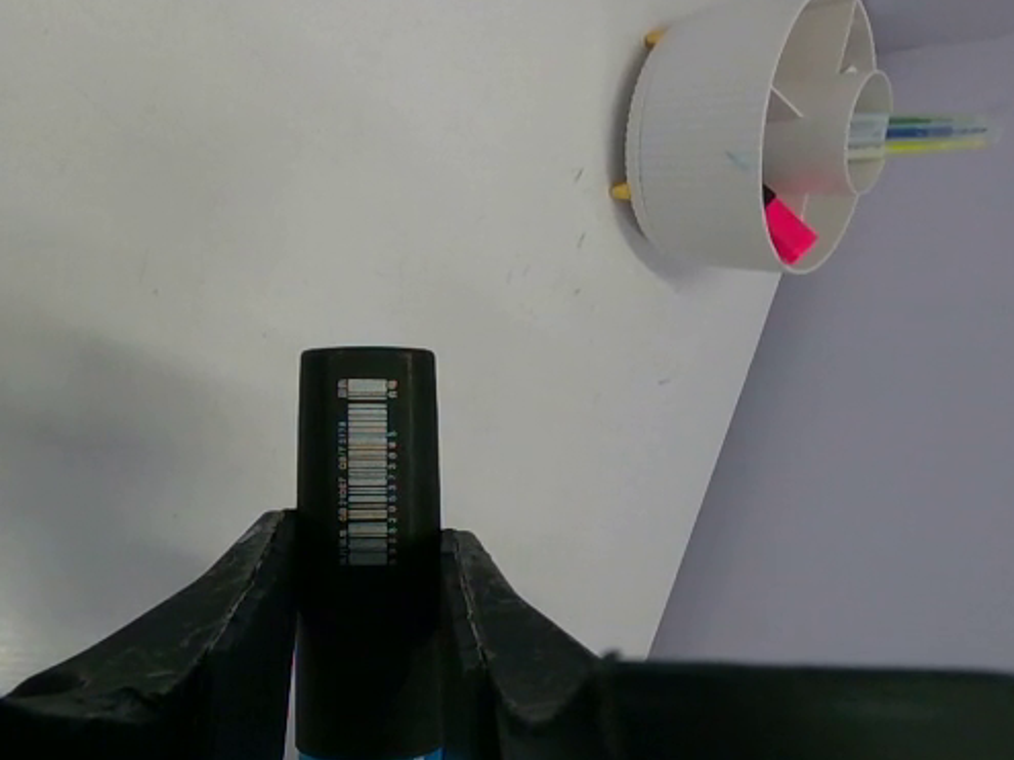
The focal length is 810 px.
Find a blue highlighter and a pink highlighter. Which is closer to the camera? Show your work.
Blue highlighter: pixel (367, 423), depth ≈ 14.0 cm
Pink highlighter: pixel (791, 234), depth ≈ 43.2 cm
Compare the depths: 14.0 < 43.2
Closer: blue highlighter
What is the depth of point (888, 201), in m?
0.66
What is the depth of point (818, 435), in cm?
65.1
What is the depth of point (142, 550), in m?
0.32
